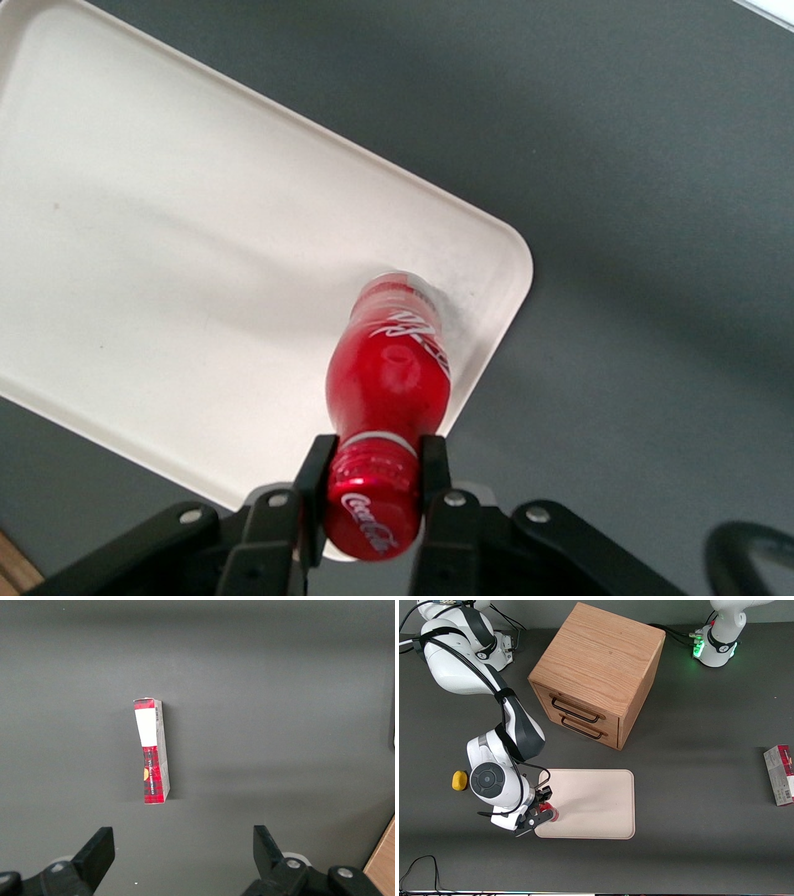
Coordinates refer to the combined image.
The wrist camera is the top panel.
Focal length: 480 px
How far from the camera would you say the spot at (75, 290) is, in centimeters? Roughly 33.1cm.
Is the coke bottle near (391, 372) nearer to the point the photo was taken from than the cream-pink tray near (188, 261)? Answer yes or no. yes
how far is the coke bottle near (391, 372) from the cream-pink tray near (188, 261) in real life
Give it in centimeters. Best guess: 22.2cm.
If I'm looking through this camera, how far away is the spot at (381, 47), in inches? The depth is 12.0in.
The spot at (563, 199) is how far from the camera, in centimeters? The camera is 31.7cm from the spot at (563, 199).
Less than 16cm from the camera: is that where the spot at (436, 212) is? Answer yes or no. no
